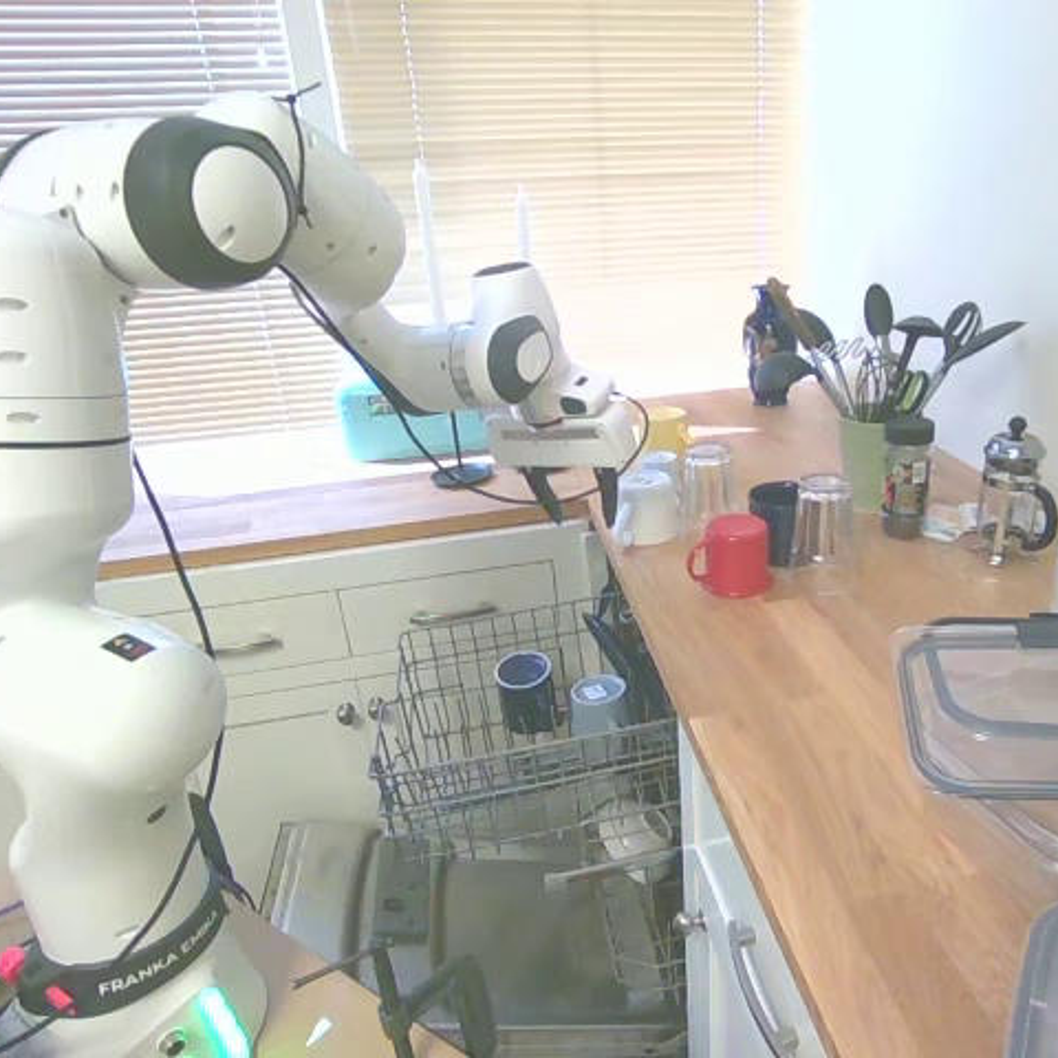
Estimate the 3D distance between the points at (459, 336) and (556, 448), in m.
0.212
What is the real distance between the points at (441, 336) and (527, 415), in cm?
14.8
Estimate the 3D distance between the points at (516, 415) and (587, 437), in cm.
8.9
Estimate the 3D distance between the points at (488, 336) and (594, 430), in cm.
19.2
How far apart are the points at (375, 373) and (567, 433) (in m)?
0.239
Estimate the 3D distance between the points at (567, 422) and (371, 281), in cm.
33.9
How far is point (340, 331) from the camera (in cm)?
84.2
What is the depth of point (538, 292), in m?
0.969
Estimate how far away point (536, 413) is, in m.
1.022
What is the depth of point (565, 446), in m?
1.066
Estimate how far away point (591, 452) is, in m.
1.055
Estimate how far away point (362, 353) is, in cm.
88.6
